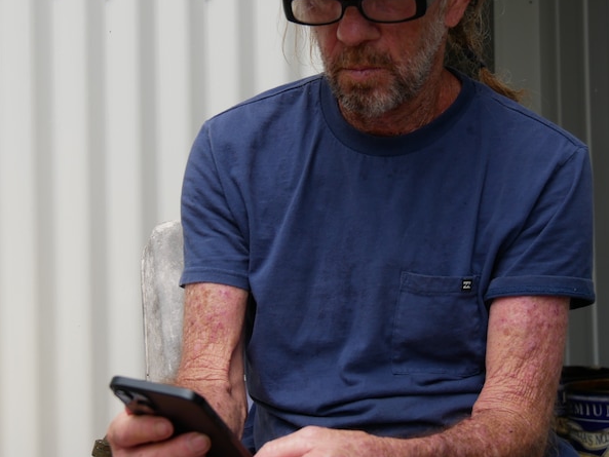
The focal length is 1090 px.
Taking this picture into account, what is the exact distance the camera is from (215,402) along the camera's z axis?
2151 millimetres

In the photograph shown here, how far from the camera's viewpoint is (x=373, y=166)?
2.30m

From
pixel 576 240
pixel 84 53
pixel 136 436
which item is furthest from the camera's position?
pixel 84 53

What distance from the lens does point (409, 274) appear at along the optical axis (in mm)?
2206

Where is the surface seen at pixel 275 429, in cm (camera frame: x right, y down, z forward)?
(-6, 42, 228)

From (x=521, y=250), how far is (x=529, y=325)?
153 mm

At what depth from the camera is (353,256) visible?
2.24 m

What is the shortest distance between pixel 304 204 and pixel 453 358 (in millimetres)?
443

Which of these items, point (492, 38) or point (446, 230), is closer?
point (446, 230)

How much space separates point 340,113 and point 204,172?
1.05 ft

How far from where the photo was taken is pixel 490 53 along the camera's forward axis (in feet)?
14.2

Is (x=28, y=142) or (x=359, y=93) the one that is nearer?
(x=359, y=93)

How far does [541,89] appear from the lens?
432cm

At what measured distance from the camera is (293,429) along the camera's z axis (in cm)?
225

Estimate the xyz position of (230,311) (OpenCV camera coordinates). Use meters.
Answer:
(-0.15, 0.17, 2.26)

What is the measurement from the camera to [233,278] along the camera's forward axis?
2.26m

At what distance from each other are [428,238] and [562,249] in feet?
0.89

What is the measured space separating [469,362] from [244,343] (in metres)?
0.48

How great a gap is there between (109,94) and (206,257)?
109cm

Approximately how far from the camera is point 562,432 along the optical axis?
3420 millimetres

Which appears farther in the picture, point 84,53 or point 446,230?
point 84,53

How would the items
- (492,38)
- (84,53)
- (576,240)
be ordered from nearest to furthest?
(576,240) → (84,53) → (492,38)

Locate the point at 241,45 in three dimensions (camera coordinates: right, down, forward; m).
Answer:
(-0.18, -0.54, 3.20)
